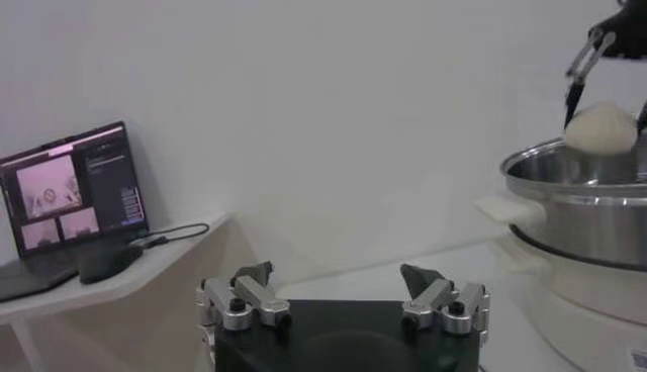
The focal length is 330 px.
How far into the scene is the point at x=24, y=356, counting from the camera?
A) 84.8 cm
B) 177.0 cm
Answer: A
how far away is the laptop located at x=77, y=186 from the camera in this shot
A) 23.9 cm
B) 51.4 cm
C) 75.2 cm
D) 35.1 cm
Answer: C
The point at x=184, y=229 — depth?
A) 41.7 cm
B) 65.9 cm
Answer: B
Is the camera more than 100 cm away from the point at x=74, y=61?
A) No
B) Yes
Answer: A
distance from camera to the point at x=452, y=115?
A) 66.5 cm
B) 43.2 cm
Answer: A
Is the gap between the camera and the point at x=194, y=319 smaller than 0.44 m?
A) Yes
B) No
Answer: B
